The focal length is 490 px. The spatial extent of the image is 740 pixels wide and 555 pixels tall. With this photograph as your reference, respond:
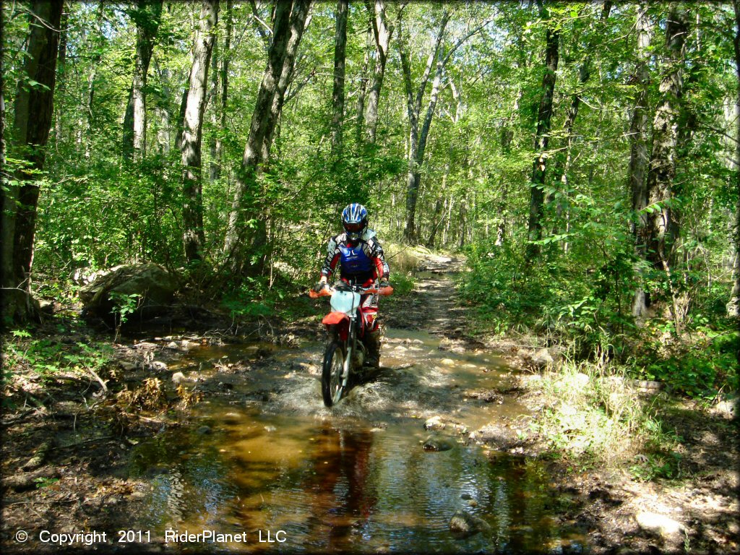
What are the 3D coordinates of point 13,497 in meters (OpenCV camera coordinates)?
(-2.44, 1.50, 3.36)

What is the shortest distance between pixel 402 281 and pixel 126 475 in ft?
42.0

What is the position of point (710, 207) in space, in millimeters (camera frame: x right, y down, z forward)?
(6567, -1344, 9477)

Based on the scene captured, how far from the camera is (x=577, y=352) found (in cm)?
779

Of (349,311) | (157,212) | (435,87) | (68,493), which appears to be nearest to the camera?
(68,493)

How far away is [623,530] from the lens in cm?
359

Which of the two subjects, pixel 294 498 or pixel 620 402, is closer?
pixel 294 498

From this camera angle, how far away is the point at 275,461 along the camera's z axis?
4664 millimetres

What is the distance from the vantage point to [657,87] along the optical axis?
7.70 m

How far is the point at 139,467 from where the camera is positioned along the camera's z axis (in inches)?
165

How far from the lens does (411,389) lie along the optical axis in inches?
280

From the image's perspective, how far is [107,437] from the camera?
4633 millimetres

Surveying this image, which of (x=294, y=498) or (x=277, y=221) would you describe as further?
(x=277, y=221)

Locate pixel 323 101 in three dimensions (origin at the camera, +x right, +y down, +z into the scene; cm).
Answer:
(-254, -958, 2677)

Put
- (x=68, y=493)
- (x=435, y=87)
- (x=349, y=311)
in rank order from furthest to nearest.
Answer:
(x=435, y=87) > (x=349, y=311) > (x=68, y=493)

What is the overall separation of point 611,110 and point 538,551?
243 inches

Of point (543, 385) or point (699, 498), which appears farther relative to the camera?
point (543, 385)

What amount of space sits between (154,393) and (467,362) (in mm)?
5230

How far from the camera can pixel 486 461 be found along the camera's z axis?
193 inches

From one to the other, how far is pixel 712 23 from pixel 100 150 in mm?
11745

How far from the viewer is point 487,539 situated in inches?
139

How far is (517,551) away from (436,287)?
15566 millimetres

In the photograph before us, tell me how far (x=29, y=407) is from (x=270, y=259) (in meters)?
6.12
